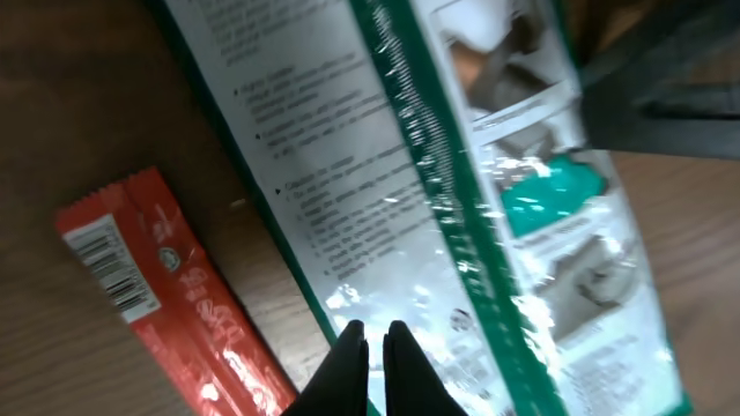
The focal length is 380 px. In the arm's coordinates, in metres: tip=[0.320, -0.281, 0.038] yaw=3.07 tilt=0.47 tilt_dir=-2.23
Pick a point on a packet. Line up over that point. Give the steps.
Packet: at (124, 230)
Spot straight below the gripper: (341, 297)
Offset right in the image ~ -0.066 m
Offset up in the image ~ 0.025 m
Image right, in the arm's axes = (cos(yaw), sin(yaw)) = (cos(3.07), sin(3.07)) = (-0.997, 0.072)
Image up, in the arm's axes = (-sin(yaw), cos(yaw)) = (-0.072, -0.997)
Move = offset right * image right + offset up * image up = -0.066 * (-0.997, 0.072) + 0.025 * (-0.072, -0.997) = (0.064, -0.030) m
Target = tip + move = (0.320, -0.281) + (0.064, -0.030) = (0.384, -0.311) m
Distance to move = sqrt(0.064**2 + (-0.030)**2) = 0.071 m
Already lined up (within 0.02 m)? 0.071 >= 0.02, so no
